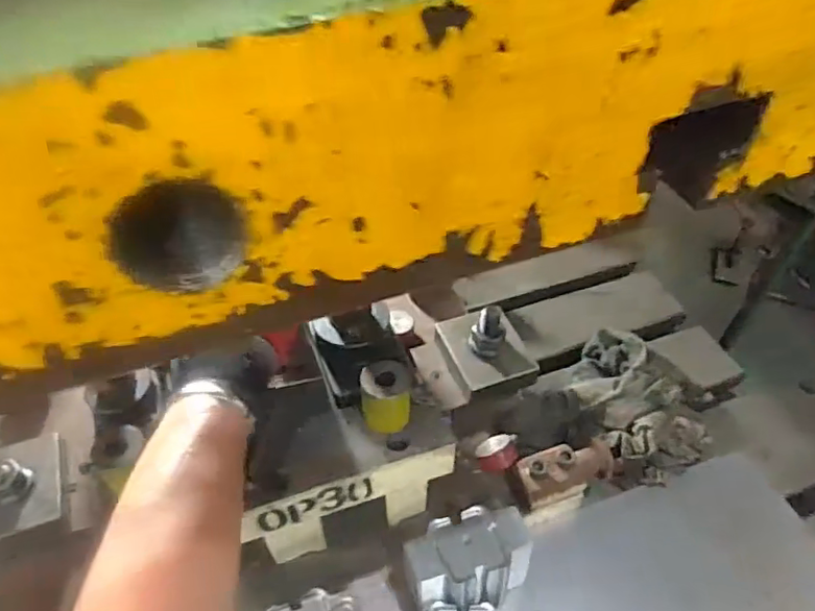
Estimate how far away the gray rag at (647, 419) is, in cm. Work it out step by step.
Edge pixels: (603, 331), (662, 482)
True size ~ 17.8 cm
Apparent size = sqrt((662 - 603)**2 + (482 - 331)**2) = 162 px
Focal length ~ 610 px
Distance = focal length * true size / apparent size = 610 * 17.8 / 162 = 67.0 cm
